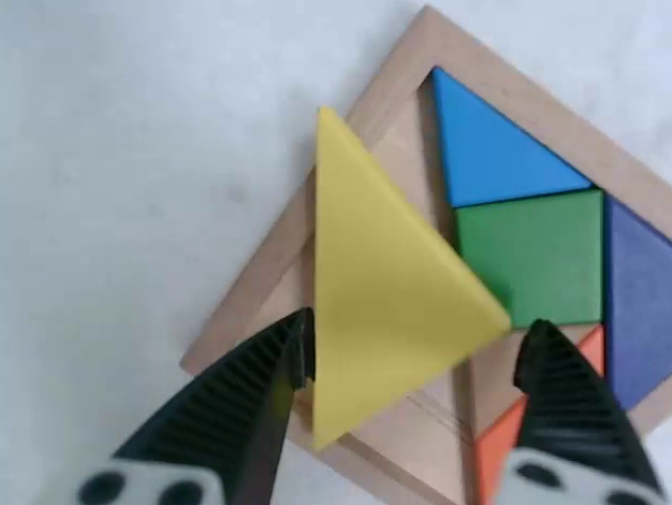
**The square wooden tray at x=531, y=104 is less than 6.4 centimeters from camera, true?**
nope

